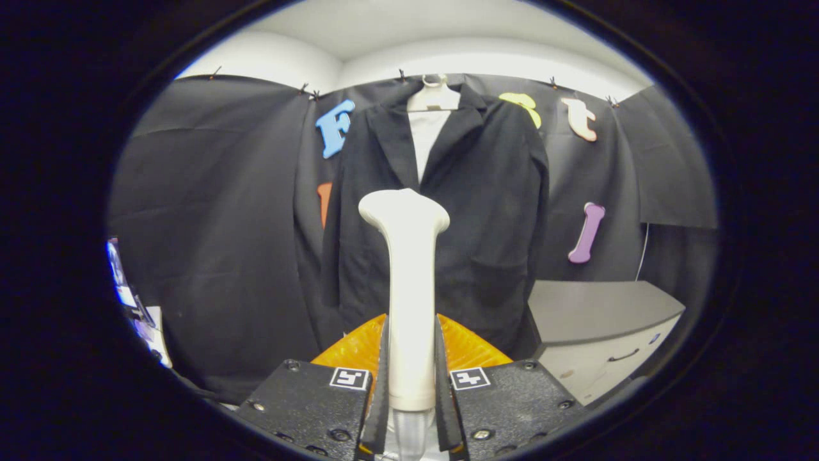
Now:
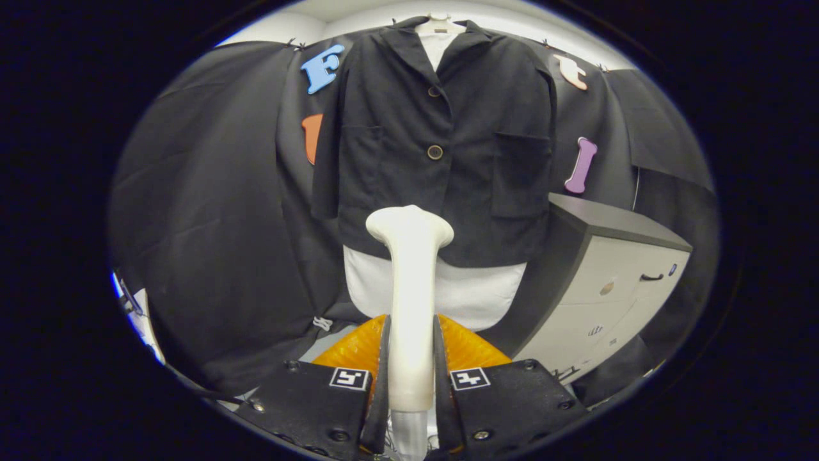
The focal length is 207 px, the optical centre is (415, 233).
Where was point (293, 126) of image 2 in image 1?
[309, 191]
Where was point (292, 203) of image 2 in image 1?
[307, 265]
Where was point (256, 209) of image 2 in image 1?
[274, 267]
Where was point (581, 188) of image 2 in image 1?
[586, 257]
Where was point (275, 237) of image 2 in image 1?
[290, 293]
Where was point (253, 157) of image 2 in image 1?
[272, 219]
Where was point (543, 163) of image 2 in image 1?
[519, 280]
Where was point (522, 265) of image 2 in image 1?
hidden
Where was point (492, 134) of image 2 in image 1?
[469, 257]
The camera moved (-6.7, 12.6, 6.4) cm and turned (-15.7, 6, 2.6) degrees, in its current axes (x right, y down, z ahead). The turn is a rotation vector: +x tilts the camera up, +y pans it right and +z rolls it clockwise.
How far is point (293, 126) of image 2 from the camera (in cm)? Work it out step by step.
Same point in image 1: (309, 191)
Lens distortion: too large to triangulate
Estimated depth ≈ 68.6 cm
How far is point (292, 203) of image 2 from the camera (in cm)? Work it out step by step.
Same point in image 1: (307, 265)
Lens distortion: too large to triangulate
Estimated depth ≈ 86.5 cm
